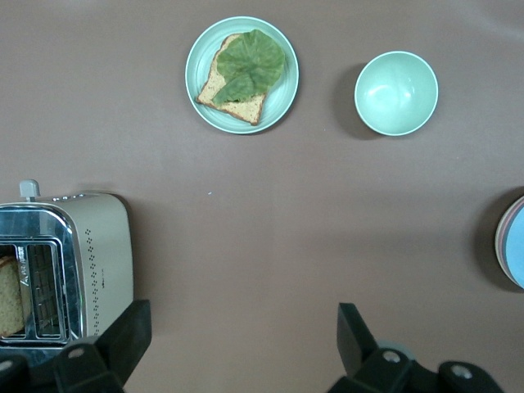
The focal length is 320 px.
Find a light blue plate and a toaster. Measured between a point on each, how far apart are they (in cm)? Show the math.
Light blue plate: pixel (282, 93), depth ≈ 56.4 cm
Toaster: pixel (68, 241), depth ≈ 44.0 cm
Difference across the image ≈ 39.4 cm
Depth difference = 56.4 - 44.0 = 12.4 cm
Distance = √(difference across the image² + depth difference²) = √(39.4² + 12.4²) = 41.3 cm
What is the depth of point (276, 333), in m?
0.624
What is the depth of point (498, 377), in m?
0.612
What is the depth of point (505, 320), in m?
0.600
